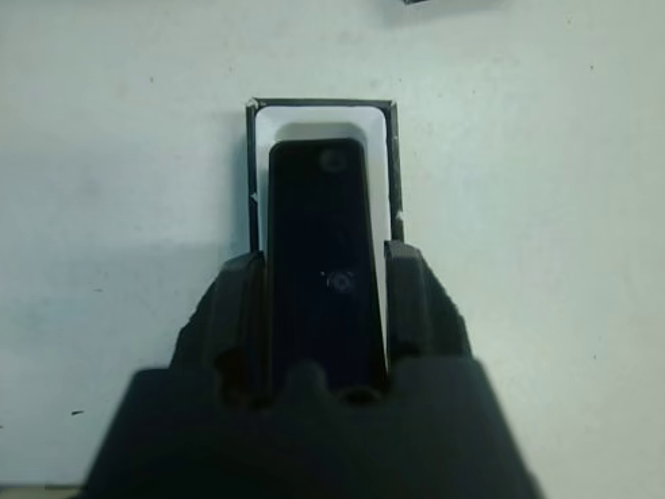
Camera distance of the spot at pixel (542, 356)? 16.4 centimeters
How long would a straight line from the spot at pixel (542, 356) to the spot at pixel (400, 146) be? 10.2 centimeters
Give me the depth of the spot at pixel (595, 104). 18.0 centimeters
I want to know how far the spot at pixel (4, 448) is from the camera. 12.8 centimeters
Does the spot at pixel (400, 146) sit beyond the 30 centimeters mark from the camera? No
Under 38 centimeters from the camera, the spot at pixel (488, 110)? Yes
